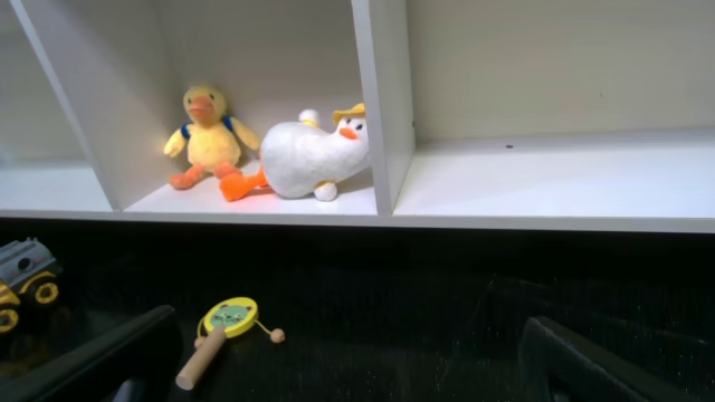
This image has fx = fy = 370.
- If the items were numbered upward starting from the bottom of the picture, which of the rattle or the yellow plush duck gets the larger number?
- The yellow plush duck
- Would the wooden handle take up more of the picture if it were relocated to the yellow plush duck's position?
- No
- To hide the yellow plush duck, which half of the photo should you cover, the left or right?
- Left
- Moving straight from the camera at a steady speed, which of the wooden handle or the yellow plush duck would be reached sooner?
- The wooden handle
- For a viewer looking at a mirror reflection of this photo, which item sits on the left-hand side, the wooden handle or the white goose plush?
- The white goose plush
